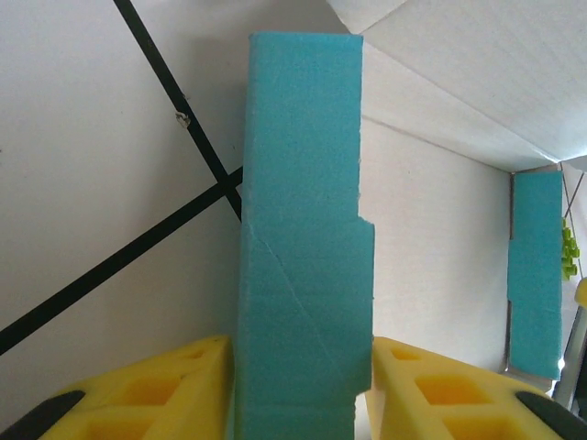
Give the depth of point [447, 147] relative to the camera.
a. 38.2 cm
b. 18.3 cm
c. 8.8 cm
d. 79.5 cm
b.
What's the range from the camera to point [222, 241]?
a. 10.3 cm
b. 18.9 cm
a.
Point [404, 173]: less than 20 cm from camera?
a. Yes
b. No
a.
So how far away from us is point [29, 86] in this picture?
a. 3.4 cm
b. 7.4 cm
c. 5.0 cm
d. 11.0 cm
b.
What's the camera depth reading for point [76, 376]?
a. 16.9 cm
b. 7.9 cm
b.
How far away from the viewer does point [53, 225] sit?
a. 7.7 cm
b. 14.6 cm
a.
Please report the distance between the lens and point [147, 101].
a. 16.7 cm
b. 4.8 cm
c. 8.9 cm
c.
